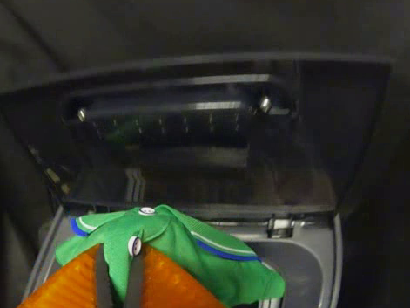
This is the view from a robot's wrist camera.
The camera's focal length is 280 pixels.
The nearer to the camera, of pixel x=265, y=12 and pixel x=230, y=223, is pixel x=230, y=223.
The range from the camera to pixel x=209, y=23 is 49.2cm.
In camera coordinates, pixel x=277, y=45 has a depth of 51.8cm.
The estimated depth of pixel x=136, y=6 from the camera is 46.5cm.
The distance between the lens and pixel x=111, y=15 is 48.3cm.
